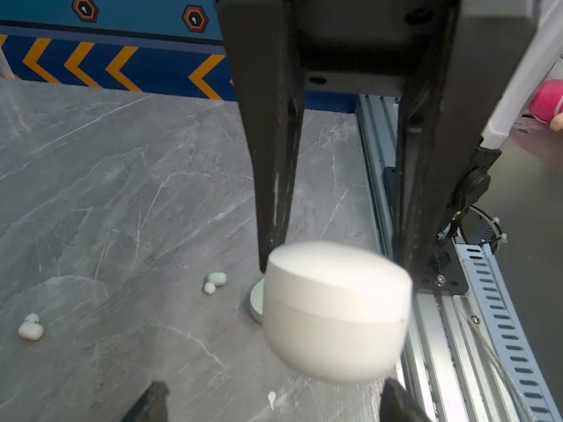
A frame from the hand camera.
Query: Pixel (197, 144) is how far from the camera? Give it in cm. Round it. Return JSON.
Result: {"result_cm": 54}
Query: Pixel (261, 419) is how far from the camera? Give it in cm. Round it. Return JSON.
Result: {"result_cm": 31}
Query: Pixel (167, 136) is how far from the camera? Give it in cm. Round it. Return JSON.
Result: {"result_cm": 55}
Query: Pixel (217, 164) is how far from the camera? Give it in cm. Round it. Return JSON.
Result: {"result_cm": 52}
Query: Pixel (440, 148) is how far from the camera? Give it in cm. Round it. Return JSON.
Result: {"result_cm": 10}
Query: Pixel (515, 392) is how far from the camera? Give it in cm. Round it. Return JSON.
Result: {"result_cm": 34}
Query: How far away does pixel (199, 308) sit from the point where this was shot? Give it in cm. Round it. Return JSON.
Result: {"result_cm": 37}
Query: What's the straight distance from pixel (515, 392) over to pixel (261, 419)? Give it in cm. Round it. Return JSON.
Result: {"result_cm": 24}
